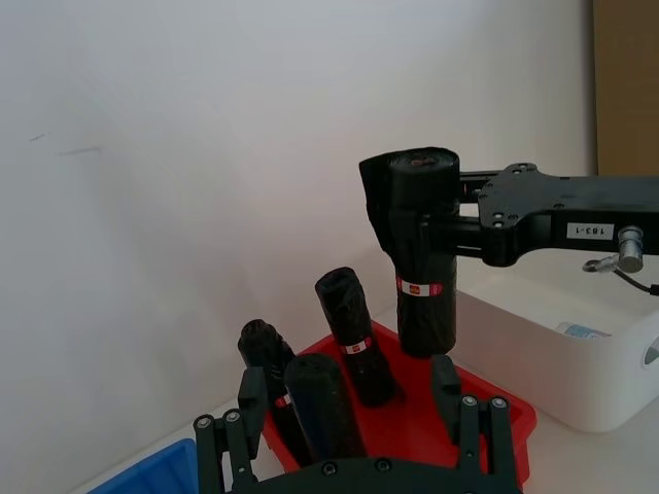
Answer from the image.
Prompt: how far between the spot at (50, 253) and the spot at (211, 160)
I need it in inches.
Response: 8

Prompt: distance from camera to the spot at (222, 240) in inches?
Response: 20

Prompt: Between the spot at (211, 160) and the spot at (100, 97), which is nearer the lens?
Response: spot at (100, 97)

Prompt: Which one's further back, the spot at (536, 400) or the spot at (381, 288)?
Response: spot at (381, 288)

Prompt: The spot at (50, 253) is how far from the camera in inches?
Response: 16

